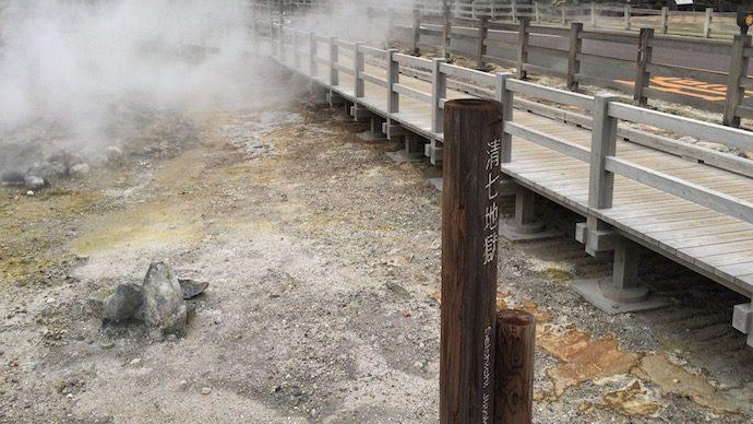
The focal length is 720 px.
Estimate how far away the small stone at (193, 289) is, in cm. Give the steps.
Opposite edges: (179, 284), (209, 284)
Real span ≈ 20.6 cm
Span in the image = 209 - 179 = 30 px
Distance from the camera = focal length * real span / span in the image = 720 * 20.6 / 30 = 494.4 cm
